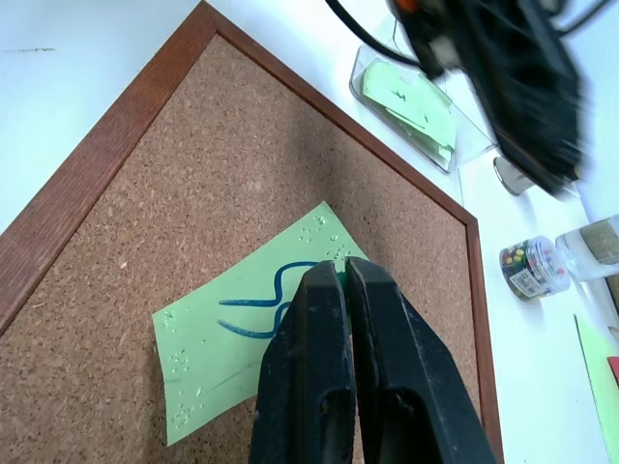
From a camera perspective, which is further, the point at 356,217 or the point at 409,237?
the point at 409,237

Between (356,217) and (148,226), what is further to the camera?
(356,217)

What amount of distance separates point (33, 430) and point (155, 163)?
0.110 meters

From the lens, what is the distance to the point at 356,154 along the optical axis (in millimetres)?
283

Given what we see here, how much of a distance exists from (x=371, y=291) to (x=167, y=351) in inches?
3.67

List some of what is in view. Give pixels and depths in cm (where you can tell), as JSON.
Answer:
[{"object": "tiny green pushpin", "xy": [341, 276]}, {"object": "green note", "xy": [254, 333], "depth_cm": 14.4}]

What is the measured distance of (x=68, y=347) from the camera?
0.126 metres

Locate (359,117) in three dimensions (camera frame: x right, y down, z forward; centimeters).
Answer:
(4.5, -9.4, 31.7)

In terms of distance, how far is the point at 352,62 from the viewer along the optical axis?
0.355 meters

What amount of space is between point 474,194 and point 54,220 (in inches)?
14.48

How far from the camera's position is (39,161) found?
0.482 ft

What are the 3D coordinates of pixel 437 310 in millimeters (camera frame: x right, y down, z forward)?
(93, 55, 267)

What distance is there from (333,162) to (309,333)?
0.206 metres

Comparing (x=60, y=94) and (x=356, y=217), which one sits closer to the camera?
(x=60, y=94)

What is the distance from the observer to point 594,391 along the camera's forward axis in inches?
14.30

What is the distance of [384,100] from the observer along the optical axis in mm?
336

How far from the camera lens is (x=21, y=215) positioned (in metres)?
0.133

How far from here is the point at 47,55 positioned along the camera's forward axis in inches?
6.67
